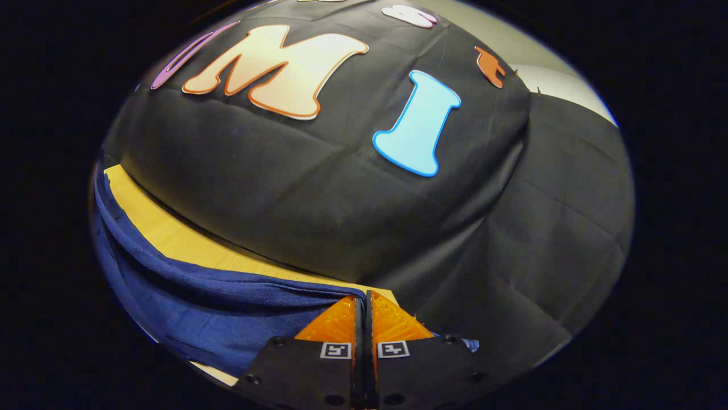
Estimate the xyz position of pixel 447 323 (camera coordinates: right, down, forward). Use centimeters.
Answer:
(29.2, 45.7, 47.4)

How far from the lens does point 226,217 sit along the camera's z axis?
31.0cm

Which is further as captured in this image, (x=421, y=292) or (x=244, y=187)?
(x=421, y=292)

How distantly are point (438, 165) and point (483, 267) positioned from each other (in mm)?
439

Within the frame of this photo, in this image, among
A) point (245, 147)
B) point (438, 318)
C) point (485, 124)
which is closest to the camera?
point (245, 147)

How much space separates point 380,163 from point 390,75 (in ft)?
0.68

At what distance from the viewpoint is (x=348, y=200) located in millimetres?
336

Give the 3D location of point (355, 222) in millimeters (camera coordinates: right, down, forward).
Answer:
(-19, 32, 374)

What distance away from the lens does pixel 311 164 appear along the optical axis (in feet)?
0.95

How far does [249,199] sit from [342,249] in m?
0.24

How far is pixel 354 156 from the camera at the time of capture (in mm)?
298

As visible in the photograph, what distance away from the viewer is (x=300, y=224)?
1.165 ft

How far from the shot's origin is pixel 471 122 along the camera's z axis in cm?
33.3

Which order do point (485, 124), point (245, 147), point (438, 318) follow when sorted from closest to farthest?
point (245, 147)
point (485, 124)
point (438, 318)

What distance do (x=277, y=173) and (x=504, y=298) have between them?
72.5cm

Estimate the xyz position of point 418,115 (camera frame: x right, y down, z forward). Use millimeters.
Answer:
(104, -207, 297)

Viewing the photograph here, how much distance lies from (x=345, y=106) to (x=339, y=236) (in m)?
0.30

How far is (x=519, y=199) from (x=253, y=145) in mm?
729

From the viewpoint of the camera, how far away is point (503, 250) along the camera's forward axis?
0.46m

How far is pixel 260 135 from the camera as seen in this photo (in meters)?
0.25

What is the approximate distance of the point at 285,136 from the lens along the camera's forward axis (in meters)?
0.26

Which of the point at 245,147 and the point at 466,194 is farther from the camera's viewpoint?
the point at 466,194

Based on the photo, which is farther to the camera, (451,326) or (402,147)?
(451,326)
